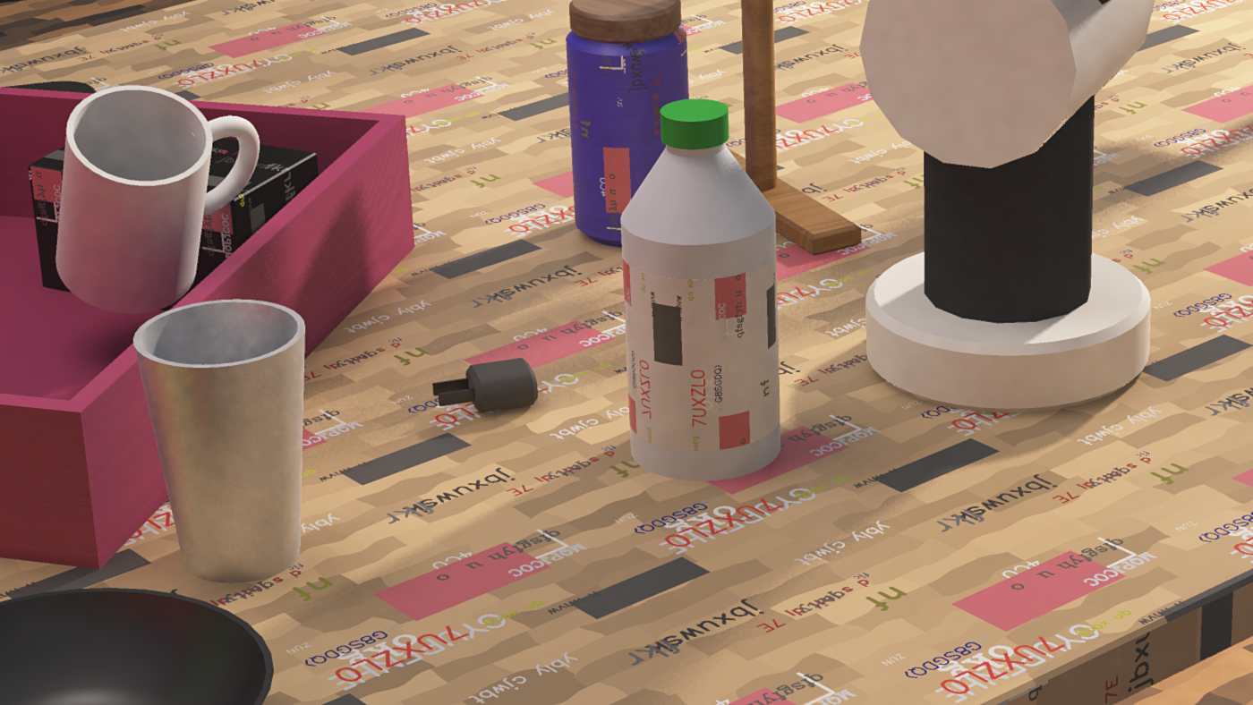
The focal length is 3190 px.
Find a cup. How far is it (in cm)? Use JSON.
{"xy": [228, 432], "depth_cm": 132.9}
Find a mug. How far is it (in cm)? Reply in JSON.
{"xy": [139, 221], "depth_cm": 150.6}
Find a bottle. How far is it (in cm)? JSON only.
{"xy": [701, 307], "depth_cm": 140.4}
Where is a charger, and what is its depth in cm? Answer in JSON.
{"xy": [491, 386], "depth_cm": 150.5}
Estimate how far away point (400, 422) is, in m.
1.508
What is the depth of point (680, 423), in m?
1.429
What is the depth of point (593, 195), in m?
1.688
